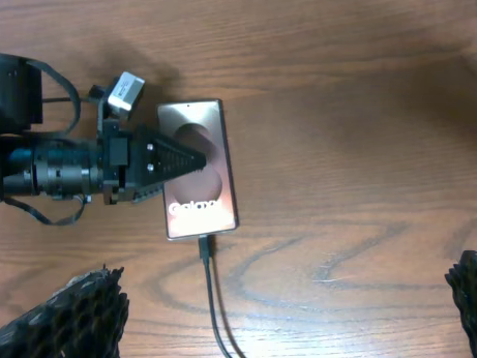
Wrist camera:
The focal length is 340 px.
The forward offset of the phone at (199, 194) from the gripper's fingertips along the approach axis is 27.5 cm.
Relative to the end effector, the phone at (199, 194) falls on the left.
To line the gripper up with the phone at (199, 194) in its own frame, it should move 9.1 cm left and 11.8 cm down.
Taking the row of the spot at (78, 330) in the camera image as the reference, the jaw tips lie above it.
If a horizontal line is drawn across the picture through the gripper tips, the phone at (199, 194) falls above it.
